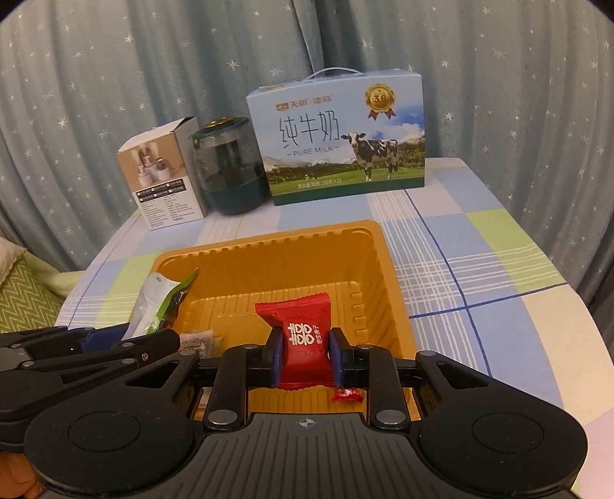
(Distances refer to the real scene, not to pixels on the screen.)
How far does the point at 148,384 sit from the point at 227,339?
0.242m

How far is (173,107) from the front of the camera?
1.898 ft

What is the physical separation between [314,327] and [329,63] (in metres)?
0.601

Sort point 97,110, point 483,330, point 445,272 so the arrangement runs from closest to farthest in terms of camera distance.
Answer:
point 483,330, point 445,272, point 97,110

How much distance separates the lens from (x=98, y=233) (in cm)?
85.9

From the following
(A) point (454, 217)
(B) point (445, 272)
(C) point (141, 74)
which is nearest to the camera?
(B) point (445, 272)

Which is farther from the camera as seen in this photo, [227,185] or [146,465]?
[227,185]

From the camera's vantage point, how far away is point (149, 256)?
46.6 centimetres

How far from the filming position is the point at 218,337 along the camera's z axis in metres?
0.308

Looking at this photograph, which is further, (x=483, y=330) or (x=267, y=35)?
(x=267, y=35)

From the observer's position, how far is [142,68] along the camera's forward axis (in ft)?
1.623

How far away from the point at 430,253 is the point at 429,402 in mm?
313

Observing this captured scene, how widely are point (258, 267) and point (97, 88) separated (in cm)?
72.6

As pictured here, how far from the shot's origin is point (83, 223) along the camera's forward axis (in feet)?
2.775

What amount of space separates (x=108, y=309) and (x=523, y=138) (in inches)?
38.98

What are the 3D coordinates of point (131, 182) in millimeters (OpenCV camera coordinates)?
(-340, -162, 465)

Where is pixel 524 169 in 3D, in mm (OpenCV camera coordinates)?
(654, -291, 641)

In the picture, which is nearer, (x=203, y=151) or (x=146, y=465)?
(x=146, y=465)

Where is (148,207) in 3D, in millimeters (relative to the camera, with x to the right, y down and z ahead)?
(-315, -116, 504)

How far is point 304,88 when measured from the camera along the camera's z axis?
14.74 inches

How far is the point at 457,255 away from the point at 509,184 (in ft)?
1.735

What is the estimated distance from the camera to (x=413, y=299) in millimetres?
304

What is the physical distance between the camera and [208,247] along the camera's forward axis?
32.4 centimetres
